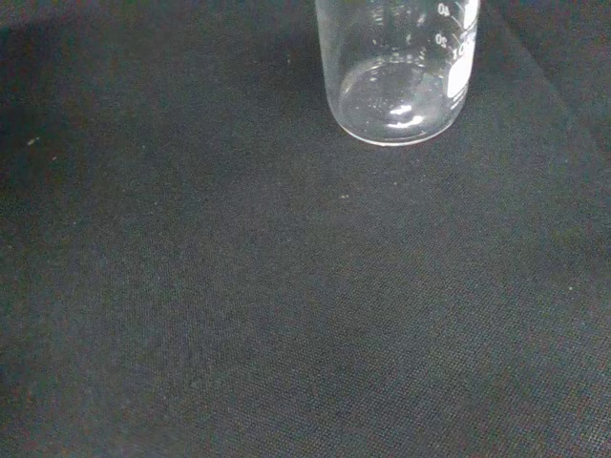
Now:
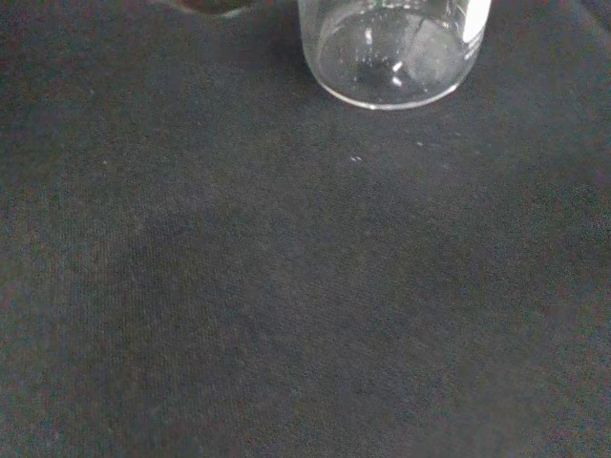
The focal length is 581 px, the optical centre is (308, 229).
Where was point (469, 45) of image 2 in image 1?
[453, 99]
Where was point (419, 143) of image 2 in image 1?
[414, 176]
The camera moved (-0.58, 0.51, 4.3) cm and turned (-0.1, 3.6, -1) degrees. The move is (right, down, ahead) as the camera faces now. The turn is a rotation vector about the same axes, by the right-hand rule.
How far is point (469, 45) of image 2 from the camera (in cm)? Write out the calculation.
In image 1: (453, 99)
Lens distortion: small
Corrected for the turn = (453, 99) rotated by (0.1, -3.6, 1) degrees = (417, 102)
Shift in y = 102 - 45 = 57 px
Pixels from centre = 102 - 229 = -127 px
Depth = (focal length * move down - pixels from centre * move ahead) / shift = (581 * 0.51 - (-127) * 4.3) / 57 = (296.31 - (-546.1)) / 57 = 842.41 / 57 = 14.8 cm
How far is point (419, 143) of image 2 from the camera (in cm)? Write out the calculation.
In image 1: (414, 176)
Lens distortion: small
Corrected for the turn = (414, 176) rotated by (0.1, -3.6, 1) degrees = (378, 177)
Shift in x = 378 - 419 = -41 px
Pixels from centre = 378 - 308 = 70 px
Depth = (focal length * move right - pixels from centre * move ahead) / shift = (581 * (-0.58) - 70 * 4.3) / (-41) = (-336.98 - 301) / (-41) = -637.98 / (-41) = 15.6 cm
